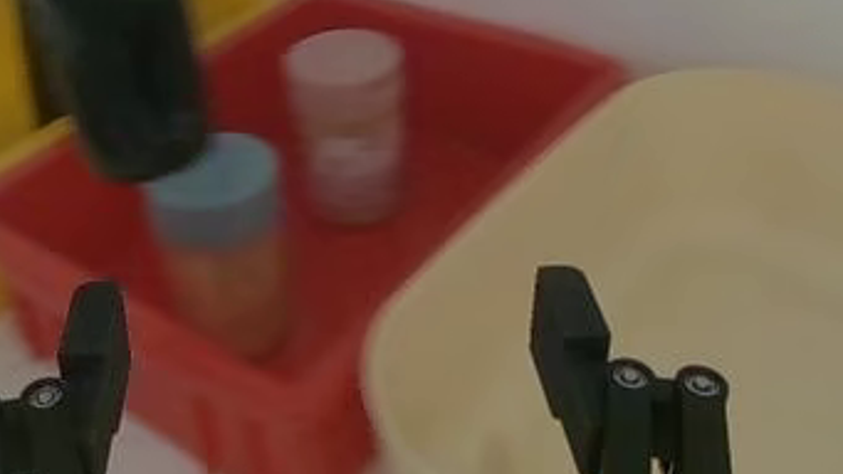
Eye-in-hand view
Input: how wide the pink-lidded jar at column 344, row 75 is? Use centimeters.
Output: About 4.7 cm
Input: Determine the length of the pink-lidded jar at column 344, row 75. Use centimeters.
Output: About 8.9 cm
